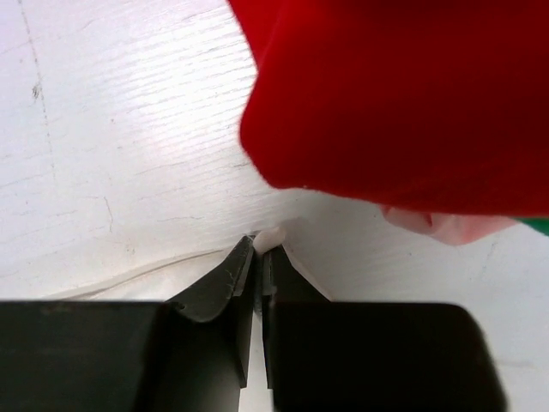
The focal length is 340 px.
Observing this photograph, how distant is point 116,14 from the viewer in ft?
0.448

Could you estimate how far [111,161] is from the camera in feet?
0.504

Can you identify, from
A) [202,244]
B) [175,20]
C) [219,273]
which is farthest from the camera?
[202,244]

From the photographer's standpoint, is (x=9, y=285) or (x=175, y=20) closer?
(x=175, y=20)

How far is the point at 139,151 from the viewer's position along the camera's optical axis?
15.1cm

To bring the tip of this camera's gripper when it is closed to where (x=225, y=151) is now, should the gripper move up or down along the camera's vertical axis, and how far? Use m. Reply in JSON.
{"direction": "up", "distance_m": 0.043}

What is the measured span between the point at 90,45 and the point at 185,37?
42mm

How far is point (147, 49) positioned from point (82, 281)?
11.9 centimetres

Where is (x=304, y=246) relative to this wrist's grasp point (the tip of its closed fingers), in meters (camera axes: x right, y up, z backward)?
(0.020, 0.000, -0.006)

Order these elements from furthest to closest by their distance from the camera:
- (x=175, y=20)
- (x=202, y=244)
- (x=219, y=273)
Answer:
(x=202, y=244), (x=175, y=20), (x=219, y=273)

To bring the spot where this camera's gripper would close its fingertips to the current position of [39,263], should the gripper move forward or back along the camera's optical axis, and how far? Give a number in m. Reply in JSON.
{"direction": "forward", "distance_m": 0.023}

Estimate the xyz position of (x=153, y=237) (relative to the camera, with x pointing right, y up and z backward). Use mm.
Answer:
(-58, -13, -162)

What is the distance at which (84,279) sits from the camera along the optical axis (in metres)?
0.172

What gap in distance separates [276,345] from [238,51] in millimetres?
124

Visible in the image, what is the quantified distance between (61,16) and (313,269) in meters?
0.154

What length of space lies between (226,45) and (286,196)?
0.067 meters

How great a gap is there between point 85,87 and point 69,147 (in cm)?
2.9

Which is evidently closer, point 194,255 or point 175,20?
point 175,20

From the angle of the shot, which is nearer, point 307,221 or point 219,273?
point 219,273

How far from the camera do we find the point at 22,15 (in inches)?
5.53

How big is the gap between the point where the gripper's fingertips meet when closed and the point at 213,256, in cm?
2.6

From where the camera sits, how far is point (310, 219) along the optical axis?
0.496 ft

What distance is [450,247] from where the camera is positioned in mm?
149

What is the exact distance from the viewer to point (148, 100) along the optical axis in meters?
0.145

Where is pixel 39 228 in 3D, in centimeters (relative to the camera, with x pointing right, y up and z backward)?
(-11.8, -0.9, -16.7)

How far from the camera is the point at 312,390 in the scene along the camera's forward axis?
1.18 inches

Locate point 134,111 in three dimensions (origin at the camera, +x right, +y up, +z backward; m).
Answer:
(-0.062, 0.044, -0.146)
